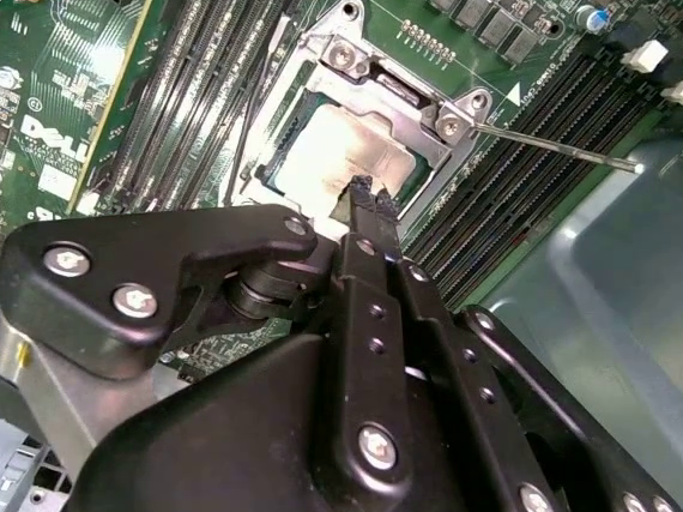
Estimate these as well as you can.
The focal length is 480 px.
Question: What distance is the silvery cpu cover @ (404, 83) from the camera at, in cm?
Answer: The silvery cpu cover @ (404, 83) is at a depth of 17 centimetres.

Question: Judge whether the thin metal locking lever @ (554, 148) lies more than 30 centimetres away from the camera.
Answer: No.

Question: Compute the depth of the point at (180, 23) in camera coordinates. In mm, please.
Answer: The distance between the lens and the point at (180, 23) is 153 millimetres.

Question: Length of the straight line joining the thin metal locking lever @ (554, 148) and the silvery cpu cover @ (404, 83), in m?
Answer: The real-world distance between the thin metal locking lever @ (554, 148) and the silvery cpu cover @ (404, 83) is approximately 0.06 metres.

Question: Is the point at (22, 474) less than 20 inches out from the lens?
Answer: Yes.

